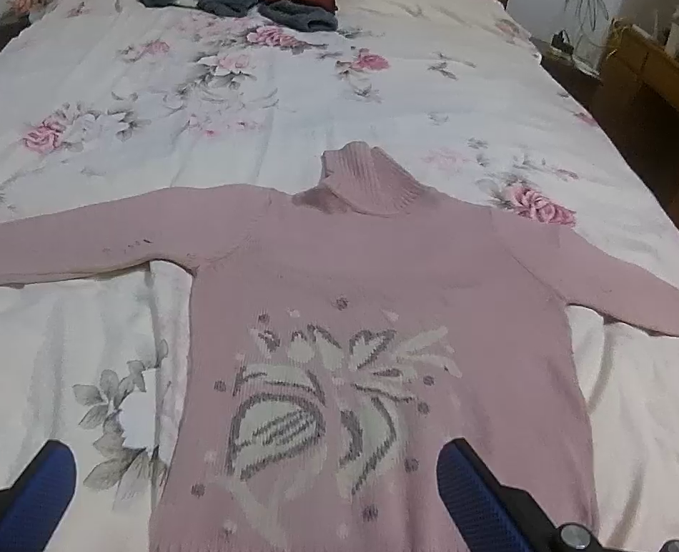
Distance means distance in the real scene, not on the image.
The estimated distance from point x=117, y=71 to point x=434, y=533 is 0.99m.
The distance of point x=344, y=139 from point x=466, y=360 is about 0.44m.
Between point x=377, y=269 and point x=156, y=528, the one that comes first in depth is point x=156, y=528.
